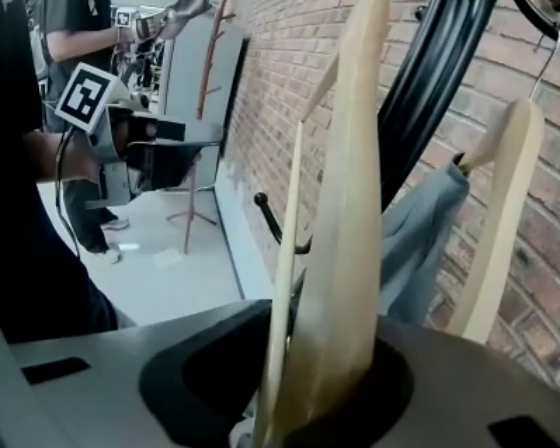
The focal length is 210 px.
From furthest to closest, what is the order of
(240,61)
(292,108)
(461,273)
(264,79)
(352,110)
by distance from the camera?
(240,61), (264,79), (292,108), (461,273), (352,110)

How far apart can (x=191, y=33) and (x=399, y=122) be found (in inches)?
66.17

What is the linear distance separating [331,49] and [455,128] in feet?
1.689

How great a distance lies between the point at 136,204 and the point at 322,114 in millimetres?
1644

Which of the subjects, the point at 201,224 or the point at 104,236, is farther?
the point at 201,224

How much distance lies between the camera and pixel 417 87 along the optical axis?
0.122 meters

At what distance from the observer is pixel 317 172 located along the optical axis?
2.306 feet

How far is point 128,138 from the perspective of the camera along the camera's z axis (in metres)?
0.190

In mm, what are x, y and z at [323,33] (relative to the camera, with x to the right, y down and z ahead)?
(160, -696, 585)

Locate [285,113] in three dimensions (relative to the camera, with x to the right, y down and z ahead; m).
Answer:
(0.024, -0.495, 0.867)

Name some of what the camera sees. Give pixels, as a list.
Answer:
- grey garment (420, 239)
- hanger (345, 190)

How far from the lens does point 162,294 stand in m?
1.148

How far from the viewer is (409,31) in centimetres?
32.9

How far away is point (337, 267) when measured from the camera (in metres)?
0.073

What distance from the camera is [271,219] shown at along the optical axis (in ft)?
1.019

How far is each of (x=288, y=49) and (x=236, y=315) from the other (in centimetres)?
112.3

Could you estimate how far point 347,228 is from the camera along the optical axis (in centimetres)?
7.3

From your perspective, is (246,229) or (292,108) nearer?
(292,108)
